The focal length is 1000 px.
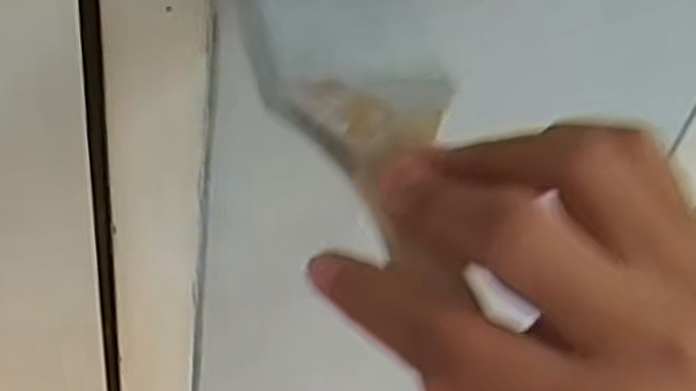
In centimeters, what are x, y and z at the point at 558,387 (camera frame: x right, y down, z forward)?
(4.8, 4.5, 24.9)

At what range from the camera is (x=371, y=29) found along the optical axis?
1.051ft

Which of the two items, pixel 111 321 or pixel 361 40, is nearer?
pixel 361 40

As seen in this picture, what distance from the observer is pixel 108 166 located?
0.421 meters

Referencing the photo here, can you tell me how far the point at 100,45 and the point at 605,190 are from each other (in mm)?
196

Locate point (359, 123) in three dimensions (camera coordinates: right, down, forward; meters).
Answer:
(0.003, -0.021, 0.297)

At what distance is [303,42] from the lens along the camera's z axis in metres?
0.307

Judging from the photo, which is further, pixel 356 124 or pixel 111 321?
pixel 111 321

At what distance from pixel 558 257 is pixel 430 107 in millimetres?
78

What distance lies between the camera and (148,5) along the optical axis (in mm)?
358

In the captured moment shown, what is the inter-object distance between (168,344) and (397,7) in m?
0.281

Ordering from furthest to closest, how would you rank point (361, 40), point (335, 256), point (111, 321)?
point (111, 321), point (361, 40), point (335, 256)

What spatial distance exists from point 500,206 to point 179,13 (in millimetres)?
167

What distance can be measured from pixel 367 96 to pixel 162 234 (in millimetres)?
190

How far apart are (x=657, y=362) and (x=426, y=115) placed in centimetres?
9.8

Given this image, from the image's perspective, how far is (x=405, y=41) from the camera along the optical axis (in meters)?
0.323

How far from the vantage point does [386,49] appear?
31.8cm

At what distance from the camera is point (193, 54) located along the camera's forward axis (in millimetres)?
381

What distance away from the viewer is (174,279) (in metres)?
0.495

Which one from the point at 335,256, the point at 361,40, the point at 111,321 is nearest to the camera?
the point at 335,256

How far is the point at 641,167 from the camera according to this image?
26.8cm

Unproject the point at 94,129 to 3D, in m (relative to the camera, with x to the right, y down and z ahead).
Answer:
(-0.104, -0.027, 0.403)
